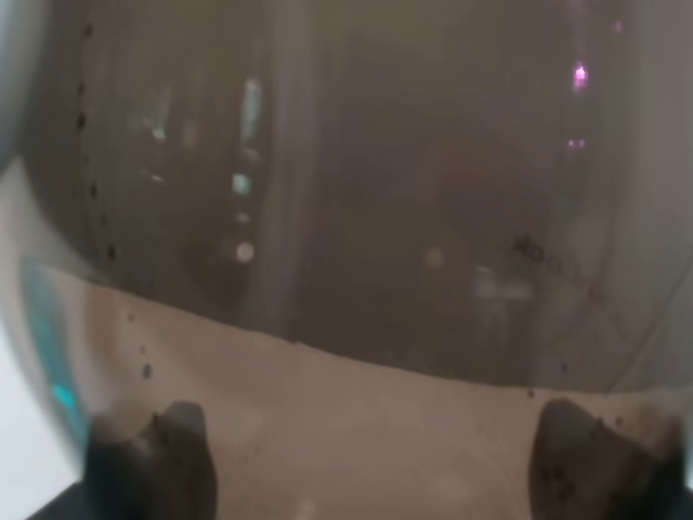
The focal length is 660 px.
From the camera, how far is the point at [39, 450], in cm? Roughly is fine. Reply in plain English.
The point at [39, 450] has a depth from the camera of 25 centimetres.

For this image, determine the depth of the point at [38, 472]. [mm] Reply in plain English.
Relative to the camera, the point at [38, 472] sits at a depth of 240 millimetres.

